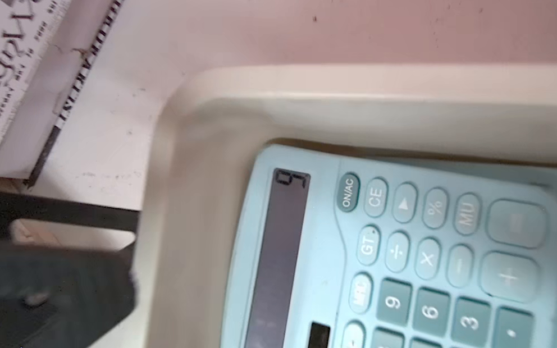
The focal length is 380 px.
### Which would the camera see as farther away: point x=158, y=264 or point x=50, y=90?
Point x=50, y=90

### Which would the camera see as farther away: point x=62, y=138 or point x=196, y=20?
Point x=62, y=138

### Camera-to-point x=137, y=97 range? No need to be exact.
15 inches

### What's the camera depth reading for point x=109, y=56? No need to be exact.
15 inches

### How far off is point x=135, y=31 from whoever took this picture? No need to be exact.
15 inches

